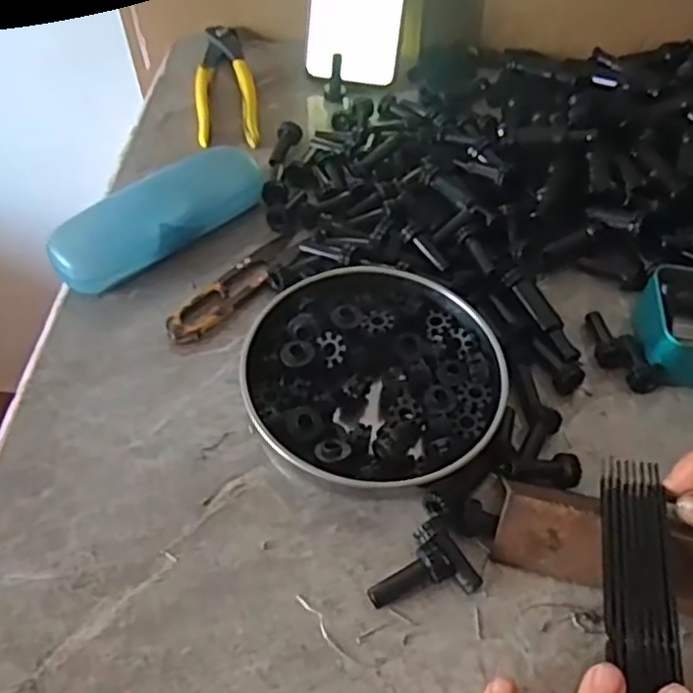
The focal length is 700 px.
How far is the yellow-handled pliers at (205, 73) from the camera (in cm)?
56.8
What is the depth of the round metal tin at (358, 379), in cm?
38.9
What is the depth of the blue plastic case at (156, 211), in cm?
44.8
